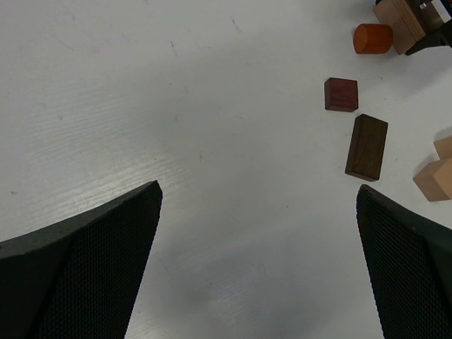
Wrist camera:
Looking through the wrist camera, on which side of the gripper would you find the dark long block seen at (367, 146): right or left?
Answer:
right
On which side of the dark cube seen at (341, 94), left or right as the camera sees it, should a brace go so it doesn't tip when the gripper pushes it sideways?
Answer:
right
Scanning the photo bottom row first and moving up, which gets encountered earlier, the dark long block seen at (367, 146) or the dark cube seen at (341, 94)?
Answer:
the dark long block
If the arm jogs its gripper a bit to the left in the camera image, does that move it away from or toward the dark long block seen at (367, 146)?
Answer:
away from
